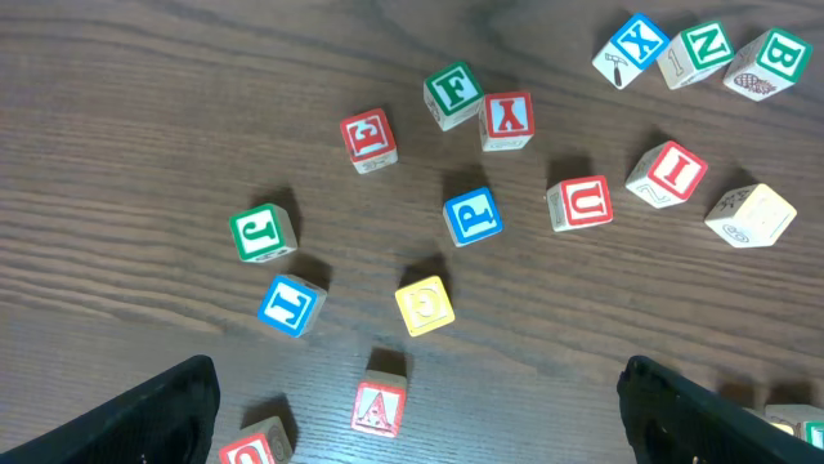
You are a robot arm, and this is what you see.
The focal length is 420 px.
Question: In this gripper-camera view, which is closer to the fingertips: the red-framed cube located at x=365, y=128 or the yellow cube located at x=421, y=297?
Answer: The yellow cube.

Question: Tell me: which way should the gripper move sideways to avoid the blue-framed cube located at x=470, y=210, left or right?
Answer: Left.

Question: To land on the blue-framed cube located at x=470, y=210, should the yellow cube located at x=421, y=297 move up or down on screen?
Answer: Up.

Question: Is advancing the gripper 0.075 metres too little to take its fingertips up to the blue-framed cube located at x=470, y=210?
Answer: Yes.

